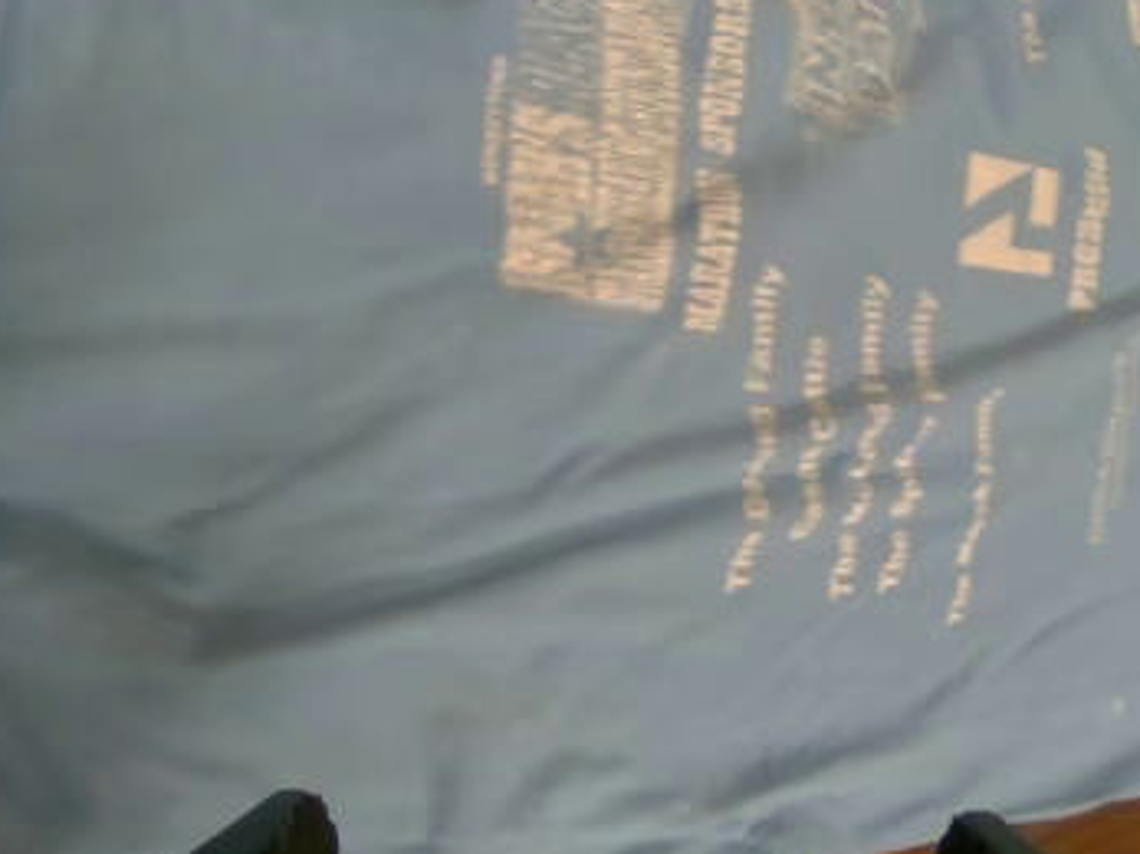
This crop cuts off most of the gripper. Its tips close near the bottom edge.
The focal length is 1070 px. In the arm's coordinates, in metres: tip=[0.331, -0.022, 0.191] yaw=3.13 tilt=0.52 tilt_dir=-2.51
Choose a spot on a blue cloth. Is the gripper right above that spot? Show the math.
Blue cloth: pixel (671, 376)
Going straight down, the gripper lands at: (311, 492)
Error right in the image ≈ 0.104 m
Error up in the image ≈ 0.028 m
Image right, in the arm's axes = (cos(yaw), sin(yaw)) = (cos(3.13), sin(3.13)) = (-1.000, 0.012)
Image up, in the arm's axes = (-sin(yaw), cos(yaw)) = (-0.012, -1.000)
Move = error right × image right + error up × image up = 0.104 × (-1.000, 0.012) + 0.028 × (-0.012, -1.000) = (-0.104, -0.027) m
New position = tip + move = (0.331, -0.022) + (-0.104, -0.027) = (0.227, -0.049) m
Distance to move = √((-0.104)² + (-0.027)²) = 0.107 m
Lined up (within 0.02 m)? 0.107 ≥ 0.02, so no
